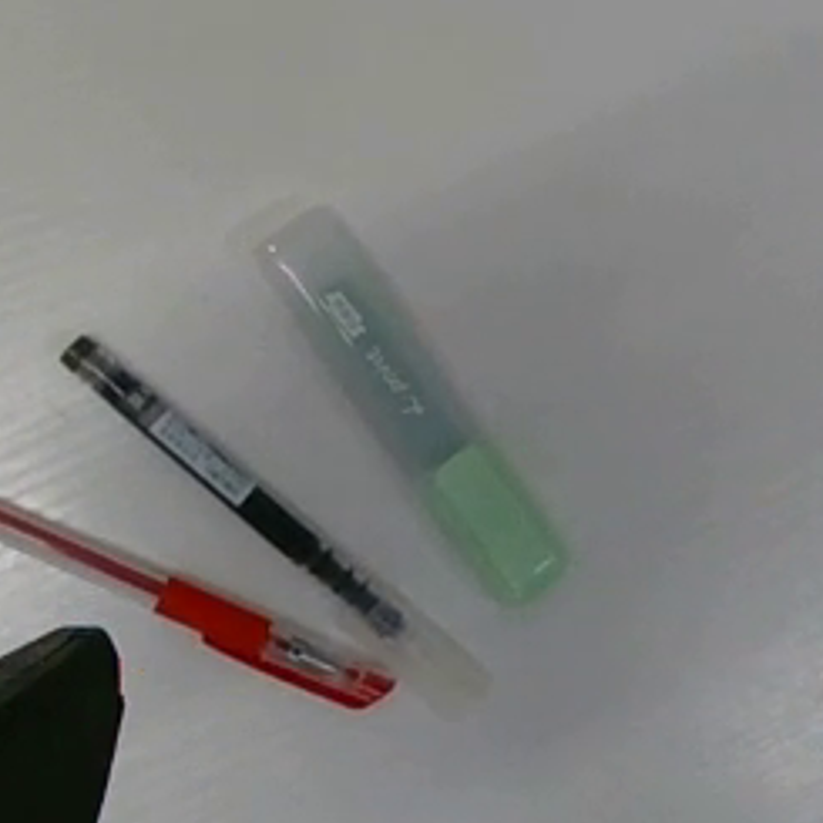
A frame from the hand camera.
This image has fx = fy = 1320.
What width must the gripper clear to close on the green highlighter (centimetres)? Round it.
=> 2cm
how long is the green highlighter actually, not in the image
Give it in centimetres. Round it.
=> 12cm
How far are the green highlighter at (324, 270) and the red pen at (233, 626) from each other (centimetres)? Round it.
=> 10cm
